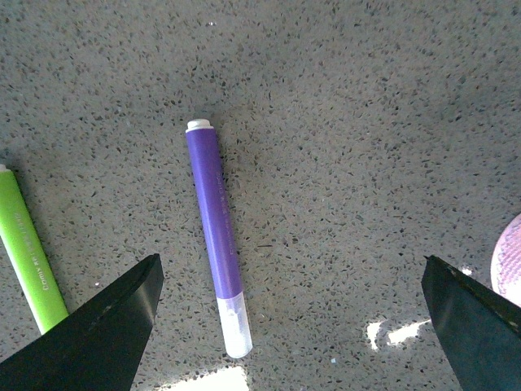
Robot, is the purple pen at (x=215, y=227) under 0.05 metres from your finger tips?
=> no
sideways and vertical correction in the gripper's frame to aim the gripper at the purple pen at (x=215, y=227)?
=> left 0.033 metres, then down 0.029 metres
